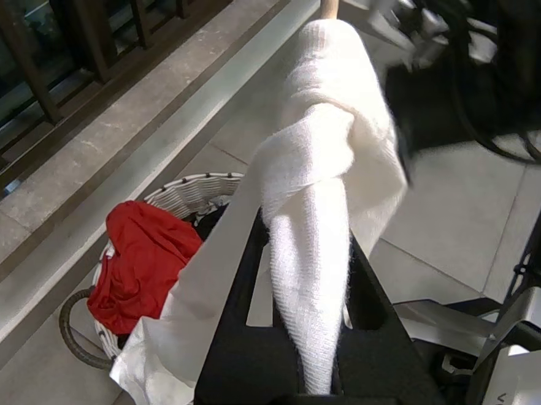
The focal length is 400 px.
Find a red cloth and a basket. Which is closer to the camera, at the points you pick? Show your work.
Red cloth: pixel (141, 263), depth: about 60.1 cm
Basket: pixel (188, 190), depth: about 72.5 cm
Compare the depths: 60.1 < 72.5
Closer to the camera: red cloth
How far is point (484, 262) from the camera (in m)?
1.062
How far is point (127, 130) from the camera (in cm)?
82.3
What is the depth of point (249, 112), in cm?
119.6
